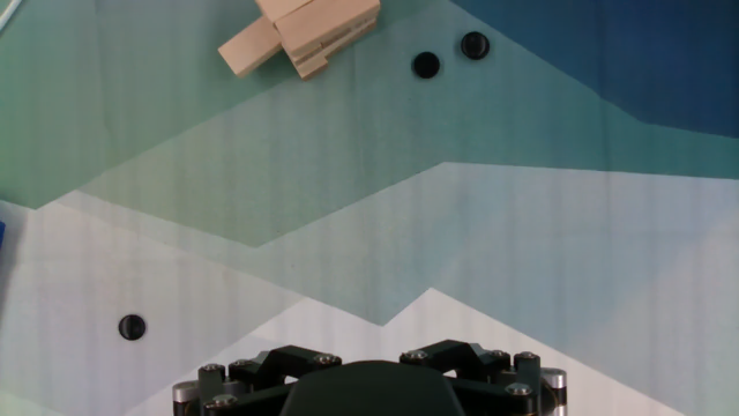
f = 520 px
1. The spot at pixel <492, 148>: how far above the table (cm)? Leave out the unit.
0.0
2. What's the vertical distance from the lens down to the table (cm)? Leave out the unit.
44.8
